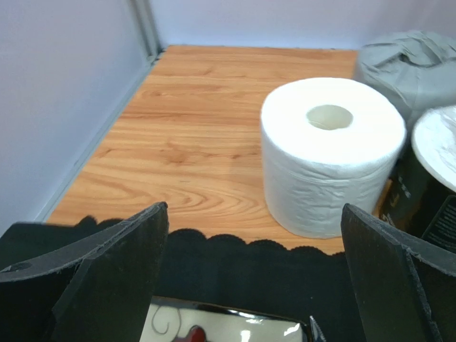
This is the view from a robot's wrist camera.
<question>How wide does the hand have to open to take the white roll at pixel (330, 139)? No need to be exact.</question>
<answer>0.10m</answer>
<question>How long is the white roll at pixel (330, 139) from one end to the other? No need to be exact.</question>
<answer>0.14m</answer>
